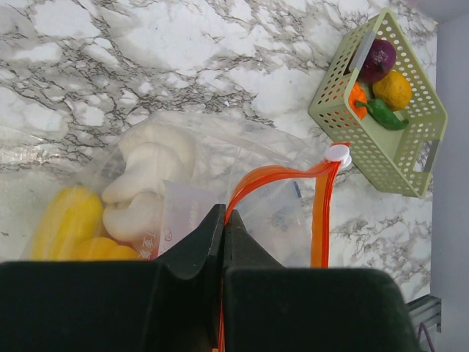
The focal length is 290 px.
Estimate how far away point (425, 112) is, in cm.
61.6
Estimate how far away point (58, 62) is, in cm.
28.8
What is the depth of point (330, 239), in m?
0.53
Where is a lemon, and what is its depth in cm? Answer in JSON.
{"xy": [393, 89], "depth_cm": 53.6}
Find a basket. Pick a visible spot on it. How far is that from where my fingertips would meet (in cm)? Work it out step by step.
Where the fingertips would meet: pixel (224, 215), depth ≈ 14.9 cm
Basket: pixel (374, 149), depth ≈ 47.6 cm
Forward = object depth − fingertip depth = 47.6 − 14.9 = 32.7 cm
Right of the fingertips ≈ 23.6 cm
Down from the fingertips ≈ -6.8 cm
Distance = √(forward² + right² + down²) = √(32.7² + 23.6² + (-6.8)²) = 40.9 cm
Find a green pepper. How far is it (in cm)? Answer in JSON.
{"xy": [383, 115], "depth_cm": 56.4}
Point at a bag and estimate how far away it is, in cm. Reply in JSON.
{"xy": [149, 190], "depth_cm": 25.2}
